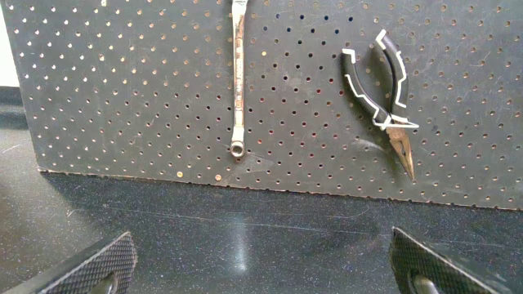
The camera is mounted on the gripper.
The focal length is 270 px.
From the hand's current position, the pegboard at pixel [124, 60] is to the left.
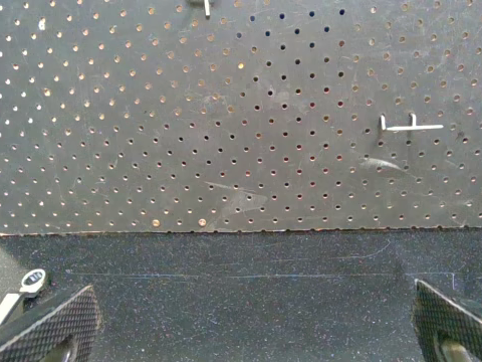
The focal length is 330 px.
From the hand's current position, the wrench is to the left.
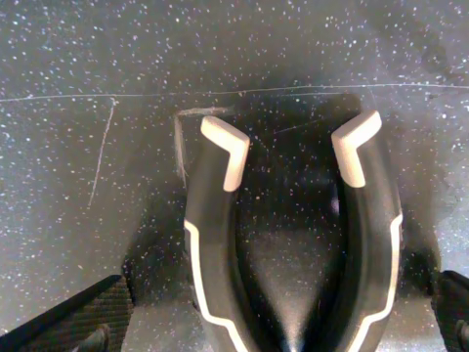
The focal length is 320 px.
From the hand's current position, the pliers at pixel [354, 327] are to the right.
